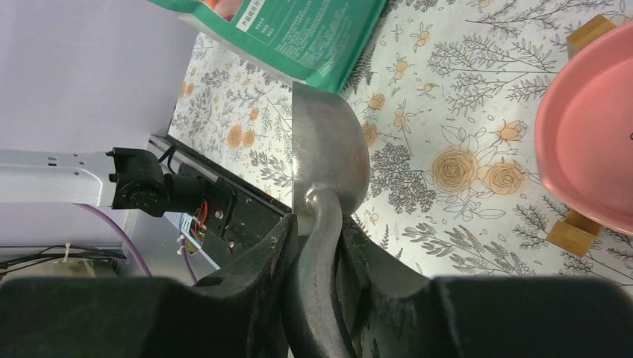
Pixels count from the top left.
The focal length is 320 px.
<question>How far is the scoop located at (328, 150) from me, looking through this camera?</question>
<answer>0.15 m</answer>
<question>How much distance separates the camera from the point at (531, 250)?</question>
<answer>0.24 m</answer>
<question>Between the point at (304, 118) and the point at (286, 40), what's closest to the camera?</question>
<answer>the point at (304, 118)</answer>
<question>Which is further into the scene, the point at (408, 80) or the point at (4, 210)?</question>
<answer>the point at (4, 210)</answer>
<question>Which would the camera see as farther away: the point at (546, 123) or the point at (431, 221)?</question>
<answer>the point at (431, 221)</answer>
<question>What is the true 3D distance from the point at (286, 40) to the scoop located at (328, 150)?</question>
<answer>0.20 m</answer>
